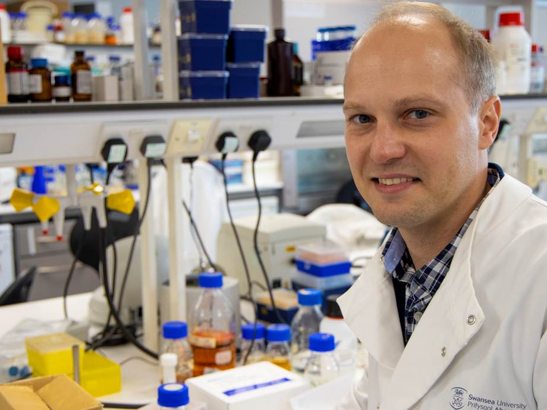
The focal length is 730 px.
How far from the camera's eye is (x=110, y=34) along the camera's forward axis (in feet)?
17.8

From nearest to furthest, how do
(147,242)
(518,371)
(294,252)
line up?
1. (518,371)
2. (147,242)
3. (294,252)

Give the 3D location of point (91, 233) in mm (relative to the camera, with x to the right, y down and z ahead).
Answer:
(-843, 134, 3477)

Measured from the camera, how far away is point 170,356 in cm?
170

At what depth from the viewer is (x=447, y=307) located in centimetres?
121

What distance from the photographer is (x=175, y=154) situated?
198 centimetres

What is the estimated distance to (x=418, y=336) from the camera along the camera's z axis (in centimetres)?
123

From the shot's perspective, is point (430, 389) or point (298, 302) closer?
point (430, 389)

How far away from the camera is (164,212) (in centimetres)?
404

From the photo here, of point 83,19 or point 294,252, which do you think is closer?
point 294,252

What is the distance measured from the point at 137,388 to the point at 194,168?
7.78 ft

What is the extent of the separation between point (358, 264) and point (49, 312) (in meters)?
1.16

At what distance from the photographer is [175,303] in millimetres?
2063

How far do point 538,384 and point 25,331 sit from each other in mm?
1481

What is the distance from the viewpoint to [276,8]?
2.44m

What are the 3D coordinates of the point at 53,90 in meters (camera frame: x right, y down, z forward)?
(-0.55, -0.29, 1.90)

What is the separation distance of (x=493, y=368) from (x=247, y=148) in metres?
1.12

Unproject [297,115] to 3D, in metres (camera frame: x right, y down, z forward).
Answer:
(0.07, -0.26, 2.10)

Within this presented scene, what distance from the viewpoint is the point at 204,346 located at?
1.83 m

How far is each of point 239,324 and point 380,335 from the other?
2.68 ft

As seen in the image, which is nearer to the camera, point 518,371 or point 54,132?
point 518,371

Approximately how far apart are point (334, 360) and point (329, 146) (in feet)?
2.47

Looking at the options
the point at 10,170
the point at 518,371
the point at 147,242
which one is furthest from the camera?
the point at 10,170
